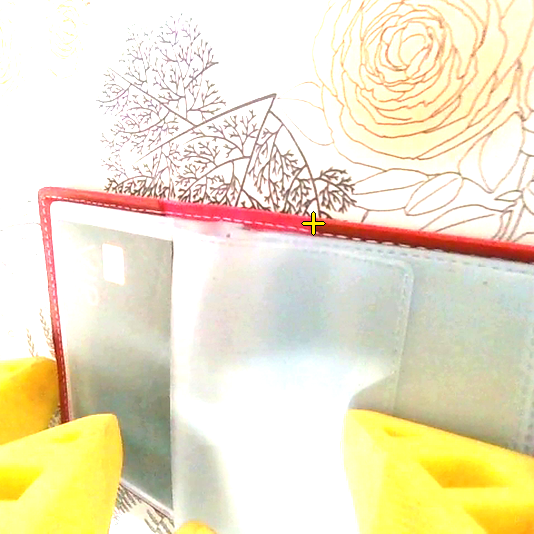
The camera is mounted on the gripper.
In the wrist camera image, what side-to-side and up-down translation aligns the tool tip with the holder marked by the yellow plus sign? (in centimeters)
1.7 cm to the right, 4.2 cm up

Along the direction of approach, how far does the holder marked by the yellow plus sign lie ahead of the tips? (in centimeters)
1.5 cm

